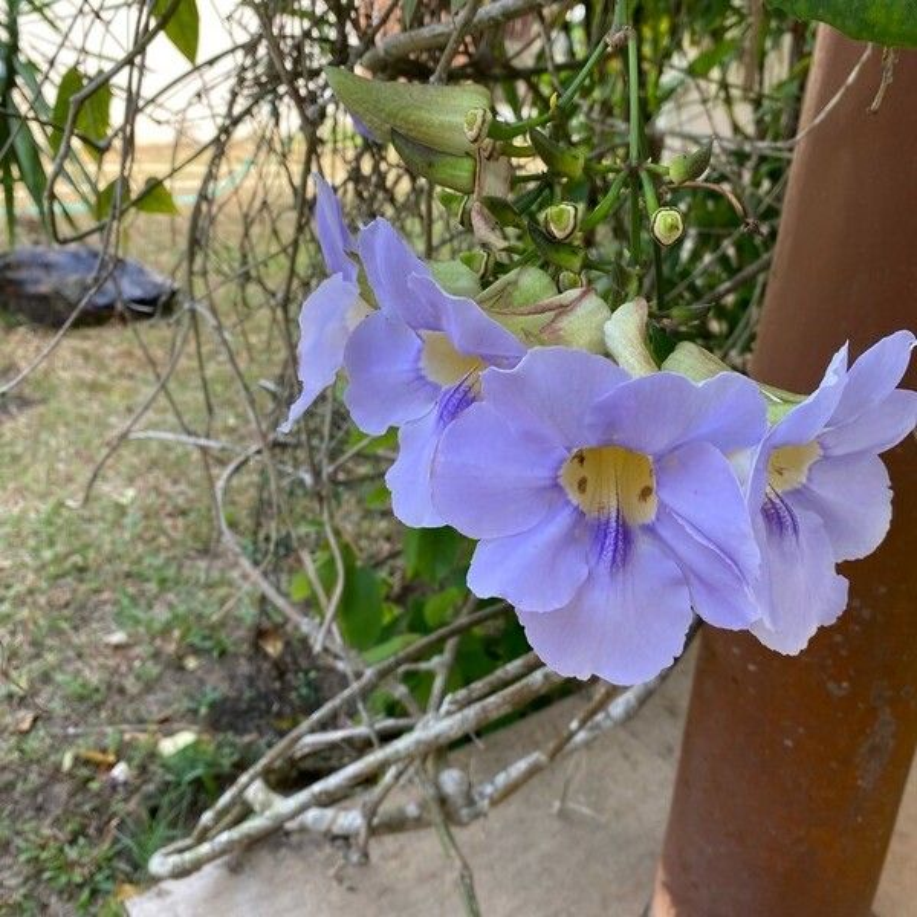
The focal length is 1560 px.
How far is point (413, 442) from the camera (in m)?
0.365
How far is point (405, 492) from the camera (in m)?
0.364
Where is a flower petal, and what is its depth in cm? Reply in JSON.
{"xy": [708, 534], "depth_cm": 31.6}
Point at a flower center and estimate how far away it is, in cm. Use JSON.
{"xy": [612, 483], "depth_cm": 34.5}
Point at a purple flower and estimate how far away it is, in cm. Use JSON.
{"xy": [604, 506], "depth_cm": 34.3}
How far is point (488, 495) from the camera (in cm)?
32.6
